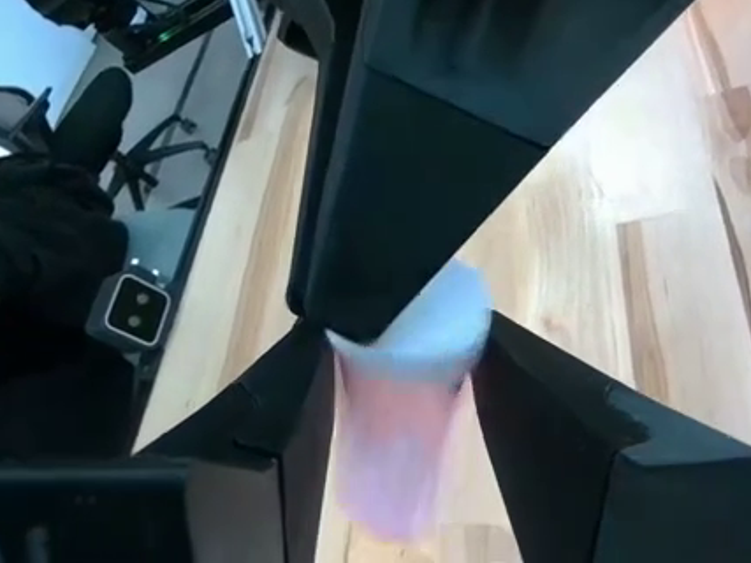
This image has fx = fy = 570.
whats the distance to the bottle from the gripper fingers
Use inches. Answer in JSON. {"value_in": 0.7}
